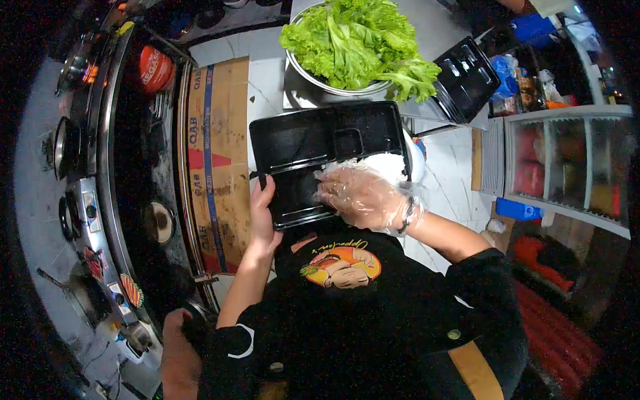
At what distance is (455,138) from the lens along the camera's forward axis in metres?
1.194

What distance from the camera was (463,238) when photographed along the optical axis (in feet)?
0.940

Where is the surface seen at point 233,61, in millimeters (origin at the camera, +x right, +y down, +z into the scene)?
(-608, -948, 1087)

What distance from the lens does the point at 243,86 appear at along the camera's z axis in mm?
1150

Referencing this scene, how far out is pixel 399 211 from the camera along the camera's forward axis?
29.4 centimetres

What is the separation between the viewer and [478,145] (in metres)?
1.196

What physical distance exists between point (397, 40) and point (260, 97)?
107.4 centimetres

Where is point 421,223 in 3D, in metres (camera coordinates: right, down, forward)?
(0.157, 0.036, 0.290)

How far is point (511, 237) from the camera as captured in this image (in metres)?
1.214

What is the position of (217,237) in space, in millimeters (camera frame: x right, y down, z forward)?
(-725, 261, 1311)

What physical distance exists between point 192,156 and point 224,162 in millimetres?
263

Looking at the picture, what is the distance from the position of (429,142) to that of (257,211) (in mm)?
1307

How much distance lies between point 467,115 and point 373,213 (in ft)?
1.505

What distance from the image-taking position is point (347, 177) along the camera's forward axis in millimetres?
310

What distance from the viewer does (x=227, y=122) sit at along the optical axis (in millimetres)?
1216

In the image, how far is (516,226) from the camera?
1200 mm
